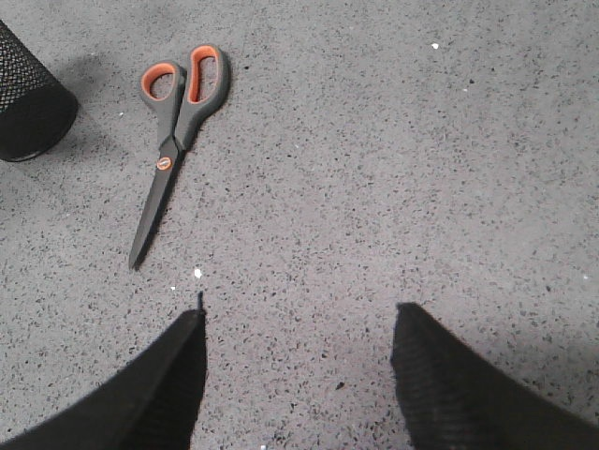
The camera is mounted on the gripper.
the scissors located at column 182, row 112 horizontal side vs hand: left
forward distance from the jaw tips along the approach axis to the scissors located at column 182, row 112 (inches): 10.3
